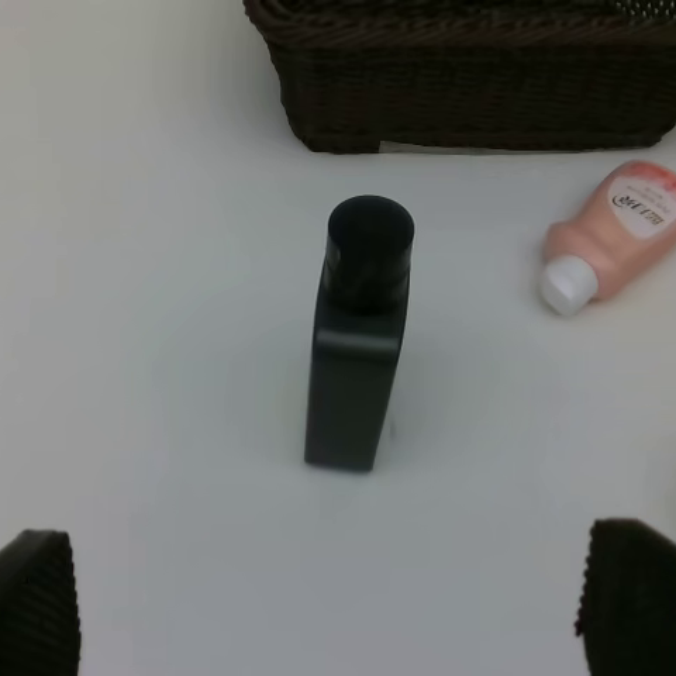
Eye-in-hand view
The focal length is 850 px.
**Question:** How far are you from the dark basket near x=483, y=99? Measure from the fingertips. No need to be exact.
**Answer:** around 42 cm

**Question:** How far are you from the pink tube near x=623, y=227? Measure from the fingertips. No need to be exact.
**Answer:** around 39 cm

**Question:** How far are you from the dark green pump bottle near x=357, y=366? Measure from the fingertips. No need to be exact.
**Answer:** around 20 cm

